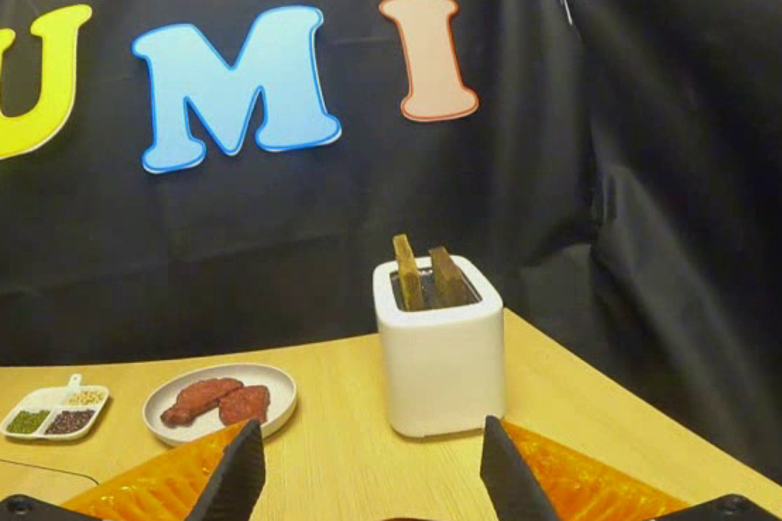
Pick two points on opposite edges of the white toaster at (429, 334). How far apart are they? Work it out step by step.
Actual size ≈ 11.4 cm
Endpoints: (382, 340), (503, 327)
Size in pixels = √((503 − 382)² + (340 − 327)²) = 122 px
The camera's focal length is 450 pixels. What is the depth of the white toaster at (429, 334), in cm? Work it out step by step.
Distance = focal length × actual size / size in pixels = 450 × 11.4 / 122 = 42.0 cm
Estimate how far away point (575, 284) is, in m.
1.00
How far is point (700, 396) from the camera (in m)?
0.73
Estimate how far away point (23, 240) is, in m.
0.71
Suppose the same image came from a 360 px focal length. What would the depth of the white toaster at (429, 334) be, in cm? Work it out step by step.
Distance = focal length × actual size / size in pixels = 360 × 11.4 / 122 = 33.6 cm
